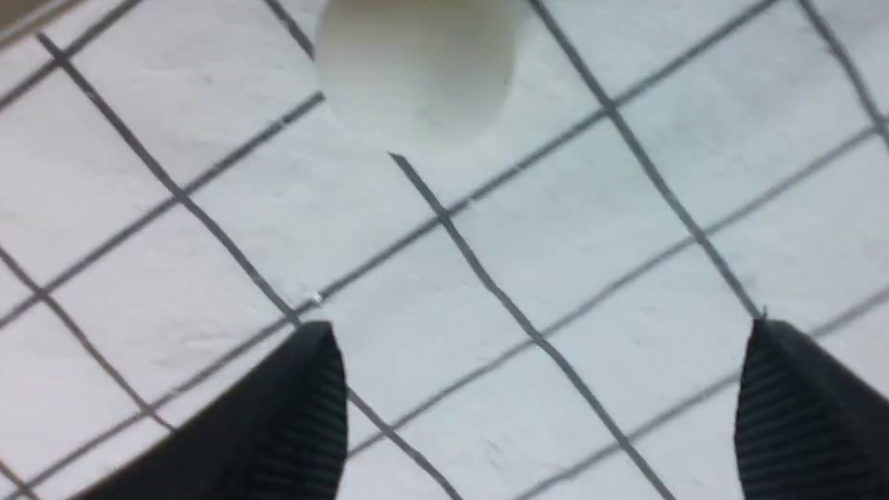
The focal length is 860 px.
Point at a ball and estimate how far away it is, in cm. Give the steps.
Pixel: (415, 33)
Endpoints: (318, 31), (510, 79)
Apparent size = sqrt((510 - 318)^2 + (79 - 31)^2) = 198 px
Real size ≈ 3.9 cm
Distance = focal length * real size / apparent size = 860 * 3.9 / 198 = 16.9 cm
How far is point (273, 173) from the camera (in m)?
0.203
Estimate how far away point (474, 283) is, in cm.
21.2
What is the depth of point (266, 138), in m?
0.200
